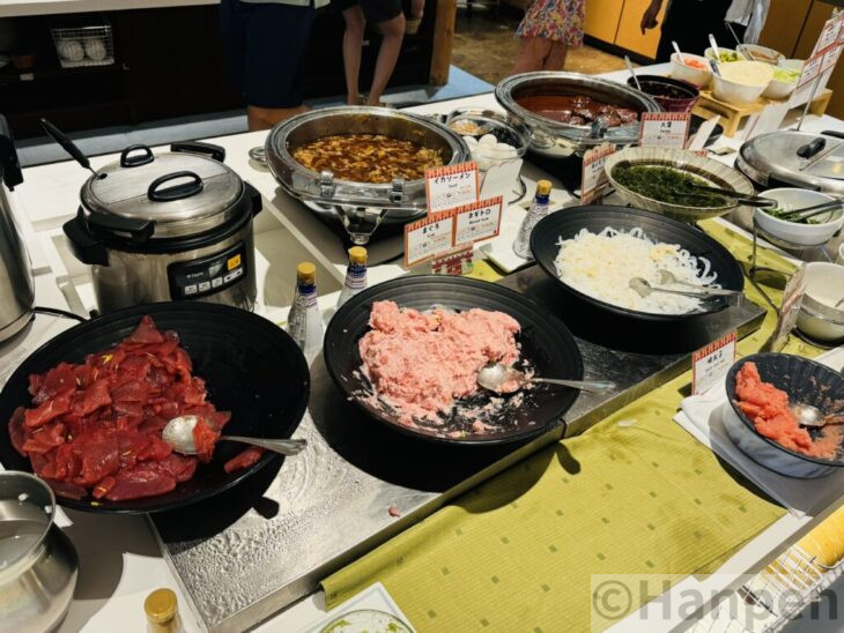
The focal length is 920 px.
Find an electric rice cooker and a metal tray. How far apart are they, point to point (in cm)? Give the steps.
Electric rice cooker: at (168, 229), depth ≈ 138.4 cm
Metal tray: at (369, 478), depth ≈ 137.0 cm
Offset in the image plane ≈ 48.2 cm
Depth offset = 138.4 - 137.0 = 1.4 cm
Distance = sqrt(offset in the image plane^2 + depth offset^2) = sqrt(48.2^2 + 1.4^2) = 48.2 cm
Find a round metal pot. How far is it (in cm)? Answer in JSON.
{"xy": [348, 190], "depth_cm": 164.1}
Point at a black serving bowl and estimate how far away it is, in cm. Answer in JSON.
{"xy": [459, 298], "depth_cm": 158.8}
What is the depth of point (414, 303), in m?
1.57
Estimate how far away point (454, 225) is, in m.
1.69
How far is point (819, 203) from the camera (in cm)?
205.6
